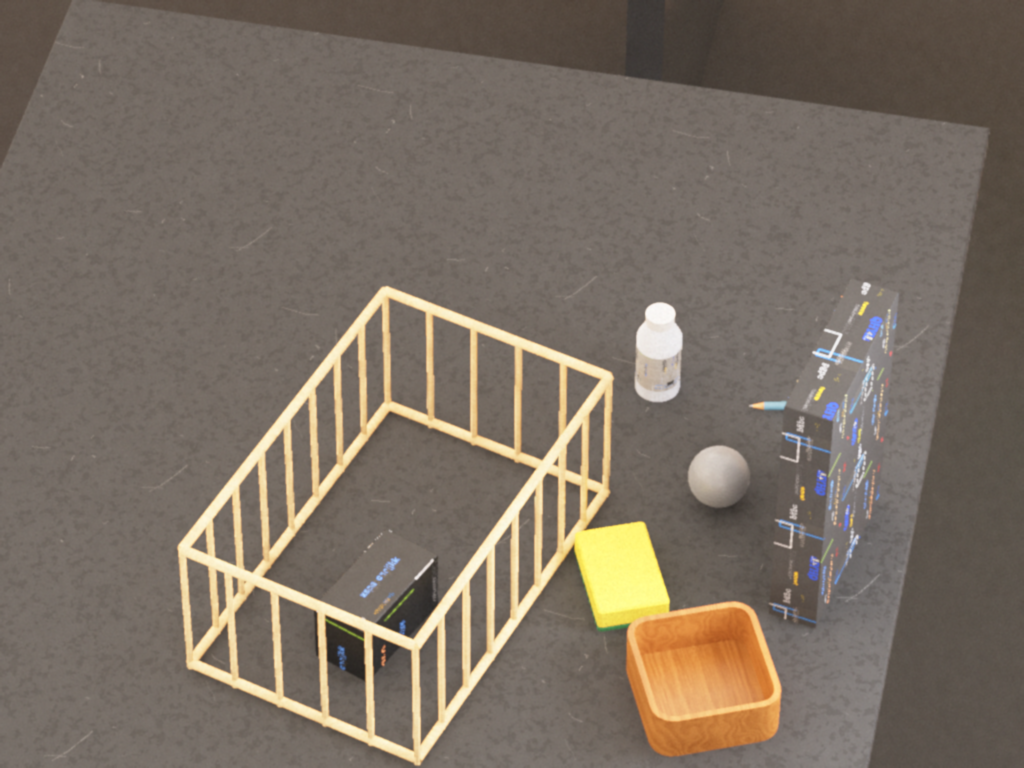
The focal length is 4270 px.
Roughly how far is the bin at x=703, y=679 from the bottle at x=658, y=355 in the actual scene (metres)? Format: JSON -> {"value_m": 0.39}
Which is more close to camera, point x=968, y=682 or the bin at x=703, y=679? Format: JSON -> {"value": "bin at x=703, y=679"}
i need the depth for the box at x=380, y=599
[metres] Format: JSON -> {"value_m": 4.23}
Can you tell how far point x=148, y=118 is from the camera (metres)? Format: JSON -> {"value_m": 4.83}
Estimate the distance from the camera to point x=339, y=654. [metres] Format: JSON -> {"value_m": 4.26}
Which is at less depth: point x=405, y=111 or point x=776, y=720? Format: JSON -> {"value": "point x=776, y=720"}
What's the z-distance of the bottle at x=658, y=355 from the camera (metres)? Format: JSON -> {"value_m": 4.48}
Check whether the distance from the camera to point x=643, y=635 exceeds 8.5m. Format: JSON -> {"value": false}
